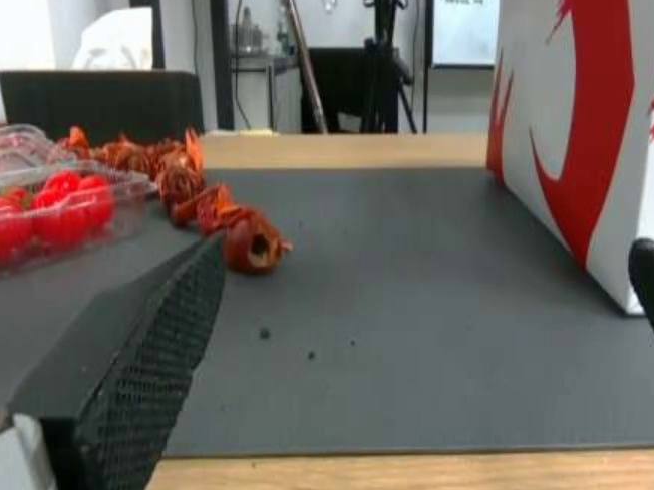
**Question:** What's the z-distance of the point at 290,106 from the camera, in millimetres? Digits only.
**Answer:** 2375

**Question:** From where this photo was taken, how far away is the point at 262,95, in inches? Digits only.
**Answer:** 72.8

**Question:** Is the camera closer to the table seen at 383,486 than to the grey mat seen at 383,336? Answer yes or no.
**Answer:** yes

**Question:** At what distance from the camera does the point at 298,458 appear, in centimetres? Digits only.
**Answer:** 17.0

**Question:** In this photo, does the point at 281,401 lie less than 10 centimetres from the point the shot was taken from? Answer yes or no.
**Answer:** no

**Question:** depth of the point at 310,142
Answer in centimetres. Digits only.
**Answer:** 71.6

